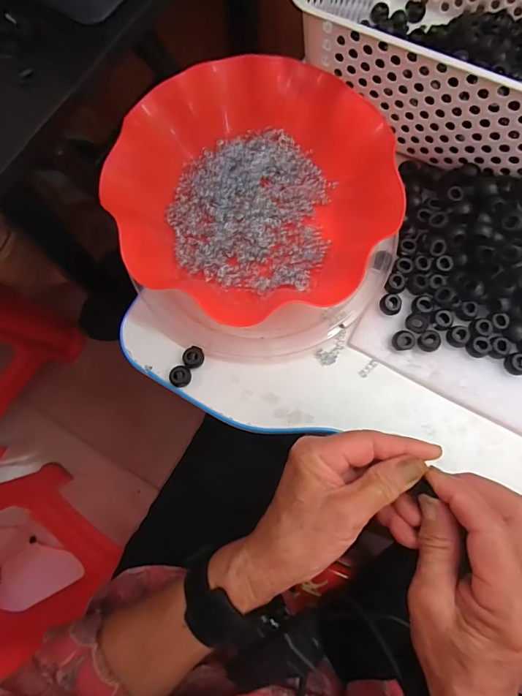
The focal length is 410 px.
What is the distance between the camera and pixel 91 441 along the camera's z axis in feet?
3.792

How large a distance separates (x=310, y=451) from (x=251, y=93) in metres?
0.304

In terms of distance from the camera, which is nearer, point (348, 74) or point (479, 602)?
point (479, 602)

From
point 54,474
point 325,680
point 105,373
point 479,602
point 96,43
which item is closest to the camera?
point 479,602

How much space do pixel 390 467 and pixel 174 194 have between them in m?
0.287

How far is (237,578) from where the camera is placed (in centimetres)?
26.6

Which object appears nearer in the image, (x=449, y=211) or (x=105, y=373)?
(x=449, y=211)

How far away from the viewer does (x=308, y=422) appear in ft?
1.109

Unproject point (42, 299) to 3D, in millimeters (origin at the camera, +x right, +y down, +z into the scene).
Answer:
(-452, -101, 858)

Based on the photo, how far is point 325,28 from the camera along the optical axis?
31.2cm

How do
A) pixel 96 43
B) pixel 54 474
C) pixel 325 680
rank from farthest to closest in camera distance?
1. pixel 54 474
2. pixel 325 680
3. pixel 96 43

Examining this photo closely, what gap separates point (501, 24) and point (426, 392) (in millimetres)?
343

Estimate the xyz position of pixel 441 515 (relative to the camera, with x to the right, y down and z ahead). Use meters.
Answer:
(0.110, 0.102, 0.254)

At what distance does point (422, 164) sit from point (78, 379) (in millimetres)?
955

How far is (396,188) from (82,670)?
1.343 ft

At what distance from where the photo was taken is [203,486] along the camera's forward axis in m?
0.530

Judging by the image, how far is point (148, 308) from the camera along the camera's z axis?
359 mm

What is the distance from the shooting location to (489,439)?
33.3 cm

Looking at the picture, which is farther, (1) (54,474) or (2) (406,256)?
(1) (54,474)

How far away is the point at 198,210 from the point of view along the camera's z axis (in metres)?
0.372

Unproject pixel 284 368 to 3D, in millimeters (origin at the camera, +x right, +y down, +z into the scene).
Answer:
(19, 17, 350)

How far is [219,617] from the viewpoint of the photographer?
283mm

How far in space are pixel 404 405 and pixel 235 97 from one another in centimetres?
29.9
